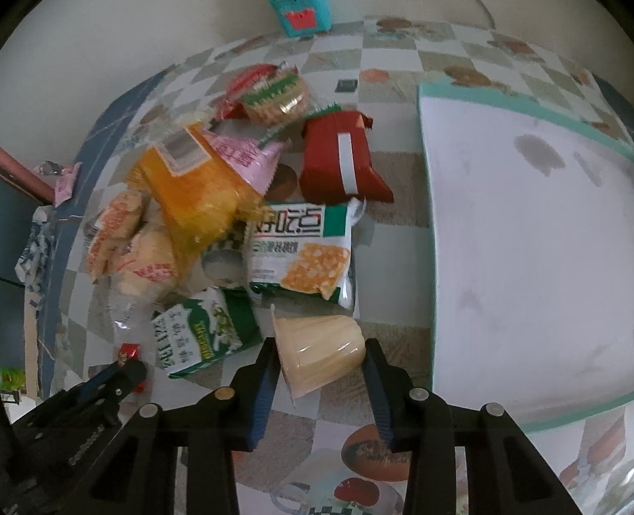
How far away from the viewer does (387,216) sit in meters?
0.16

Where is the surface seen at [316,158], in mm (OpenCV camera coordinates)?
(0, -60, 152)

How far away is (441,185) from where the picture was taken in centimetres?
15.4

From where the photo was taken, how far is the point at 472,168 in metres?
0.15

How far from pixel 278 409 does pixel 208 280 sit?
0.10 m

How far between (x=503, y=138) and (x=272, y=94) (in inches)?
7.27

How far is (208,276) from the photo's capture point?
17.4 cm

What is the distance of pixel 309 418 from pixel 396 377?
2.96 inches

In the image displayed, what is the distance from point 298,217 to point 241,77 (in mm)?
173

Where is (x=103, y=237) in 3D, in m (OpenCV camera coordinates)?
(-0.197, -0.023, 0.182)

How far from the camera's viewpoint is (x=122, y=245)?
201 mm

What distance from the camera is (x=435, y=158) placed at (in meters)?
0.16

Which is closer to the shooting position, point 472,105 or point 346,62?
point 472,105

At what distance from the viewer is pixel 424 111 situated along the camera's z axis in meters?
0.17

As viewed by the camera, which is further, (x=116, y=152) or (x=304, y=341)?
(x=116, y=152)

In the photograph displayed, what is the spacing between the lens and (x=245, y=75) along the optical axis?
19.9cm

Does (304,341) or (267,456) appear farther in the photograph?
(267,456)

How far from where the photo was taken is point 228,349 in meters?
0.13

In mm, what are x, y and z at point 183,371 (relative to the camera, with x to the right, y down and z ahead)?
(-81, 68, 132)

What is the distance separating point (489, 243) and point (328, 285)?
0.337 ft

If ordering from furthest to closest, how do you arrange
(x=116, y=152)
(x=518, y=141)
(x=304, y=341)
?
(x=116, y=152) → (x=518, y=141) → (x=304, y=341)

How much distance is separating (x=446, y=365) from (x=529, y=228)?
0.11 metres

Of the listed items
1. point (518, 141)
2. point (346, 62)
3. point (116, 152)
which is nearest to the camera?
point (518, 141)
